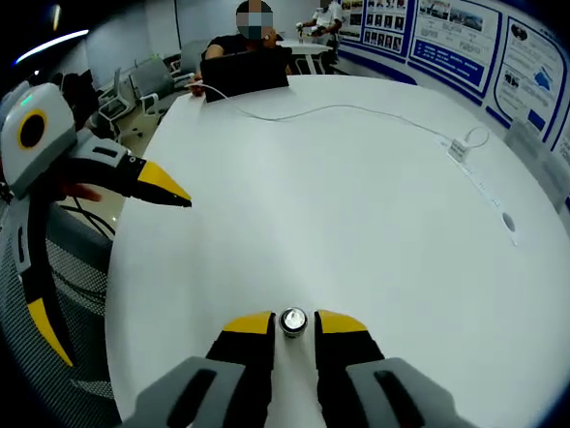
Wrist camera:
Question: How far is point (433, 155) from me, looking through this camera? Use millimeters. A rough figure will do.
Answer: about 284 mm

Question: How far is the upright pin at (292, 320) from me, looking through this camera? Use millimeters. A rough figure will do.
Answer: about 95 mm

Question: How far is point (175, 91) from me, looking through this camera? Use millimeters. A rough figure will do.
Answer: about 1753 mm

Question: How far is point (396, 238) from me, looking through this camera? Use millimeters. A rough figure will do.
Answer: about 187 mm

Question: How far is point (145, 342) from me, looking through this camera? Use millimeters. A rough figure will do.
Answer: about 126 mm

